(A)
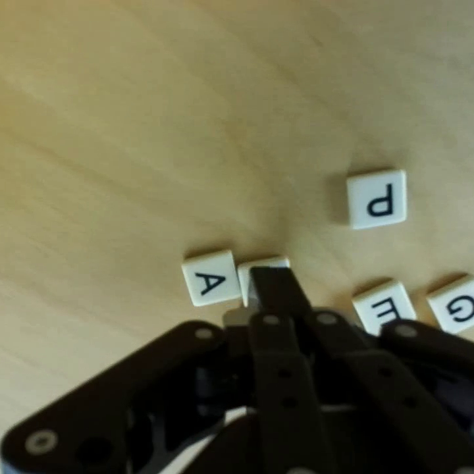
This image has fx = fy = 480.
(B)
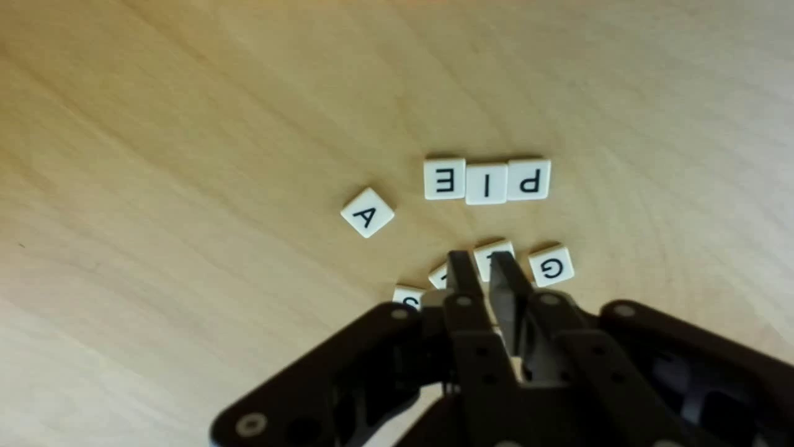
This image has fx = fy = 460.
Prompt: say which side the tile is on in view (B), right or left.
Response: Right.

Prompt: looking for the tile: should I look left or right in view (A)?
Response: Right.

